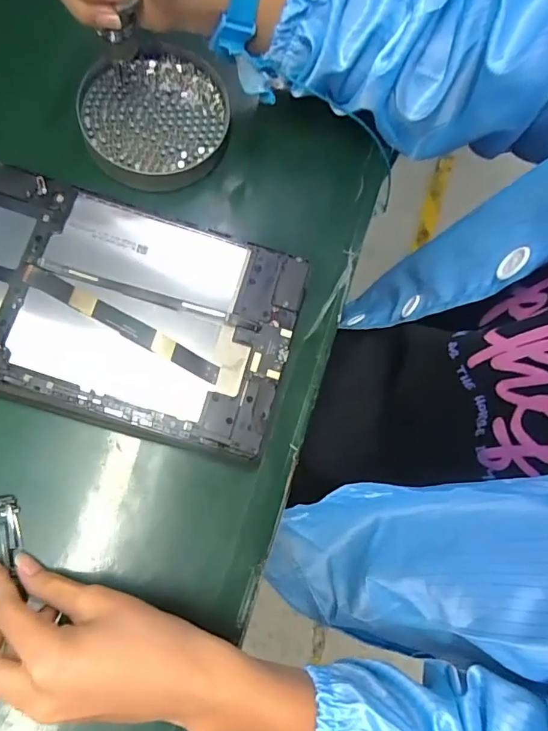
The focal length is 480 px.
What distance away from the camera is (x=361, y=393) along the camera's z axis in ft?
1.43

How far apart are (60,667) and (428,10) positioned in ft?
1.46

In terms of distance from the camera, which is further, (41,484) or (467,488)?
(41,484)

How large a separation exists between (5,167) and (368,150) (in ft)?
0.93

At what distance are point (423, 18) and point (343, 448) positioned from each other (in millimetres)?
297

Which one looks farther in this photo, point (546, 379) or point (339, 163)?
point (339, 163)

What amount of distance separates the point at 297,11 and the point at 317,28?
0.02 meters

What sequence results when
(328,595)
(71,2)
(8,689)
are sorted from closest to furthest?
(8,689)
(71,2)
(328,595)

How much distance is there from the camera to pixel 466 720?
0.937 ft

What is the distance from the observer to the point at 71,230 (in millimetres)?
330

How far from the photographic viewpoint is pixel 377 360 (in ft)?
1.43

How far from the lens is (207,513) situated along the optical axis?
316 mm

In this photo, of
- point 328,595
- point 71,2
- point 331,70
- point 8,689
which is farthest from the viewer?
point 328,595

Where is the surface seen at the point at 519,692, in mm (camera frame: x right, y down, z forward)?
(142, 196, 287)

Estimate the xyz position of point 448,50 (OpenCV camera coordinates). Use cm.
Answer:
(11.7, -21.9, 39.1)

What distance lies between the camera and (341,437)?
16.51 inches

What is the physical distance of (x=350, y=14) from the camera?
1.176ft

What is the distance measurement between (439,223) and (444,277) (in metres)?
1.14

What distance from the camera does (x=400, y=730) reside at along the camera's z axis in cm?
25.5

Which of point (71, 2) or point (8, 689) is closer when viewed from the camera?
point (8, 689)

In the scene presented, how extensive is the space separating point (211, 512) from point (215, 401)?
0.08 metres

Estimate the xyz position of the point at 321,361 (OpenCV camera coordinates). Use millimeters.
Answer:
(31, 1, 368)

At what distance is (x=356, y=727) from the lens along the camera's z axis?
26.0cm
